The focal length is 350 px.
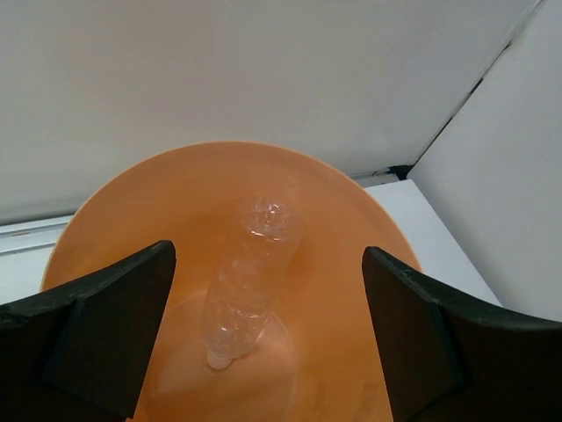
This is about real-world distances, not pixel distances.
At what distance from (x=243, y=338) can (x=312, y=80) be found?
1.024 feet

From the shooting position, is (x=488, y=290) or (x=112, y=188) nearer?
(x=112, y=188)

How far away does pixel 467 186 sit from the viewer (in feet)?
1.959

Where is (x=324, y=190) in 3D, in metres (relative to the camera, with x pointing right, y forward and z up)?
(0.037, 0.292, 0.020)

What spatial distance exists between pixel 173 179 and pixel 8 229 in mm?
295

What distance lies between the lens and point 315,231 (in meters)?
0.314

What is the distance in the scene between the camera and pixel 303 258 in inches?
13.16

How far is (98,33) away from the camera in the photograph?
0.970ft

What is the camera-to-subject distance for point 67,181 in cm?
42.0

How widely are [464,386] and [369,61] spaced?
43.9 cm

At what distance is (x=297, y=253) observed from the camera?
0.340 metres

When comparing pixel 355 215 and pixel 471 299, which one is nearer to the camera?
pixel 471 299

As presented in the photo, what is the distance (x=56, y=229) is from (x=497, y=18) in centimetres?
64.1

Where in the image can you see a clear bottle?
(250, 281)

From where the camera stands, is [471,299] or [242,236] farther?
[242,236]

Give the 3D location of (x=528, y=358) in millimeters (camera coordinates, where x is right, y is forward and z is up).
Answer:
(37, 51, -21)

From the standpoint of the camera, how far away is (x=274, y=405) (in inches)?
13.25

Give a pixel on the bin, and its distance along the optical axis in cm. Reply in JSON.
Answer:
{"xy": [175, 170], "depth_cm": 28.5}

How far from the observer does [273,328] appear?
1.237 ft
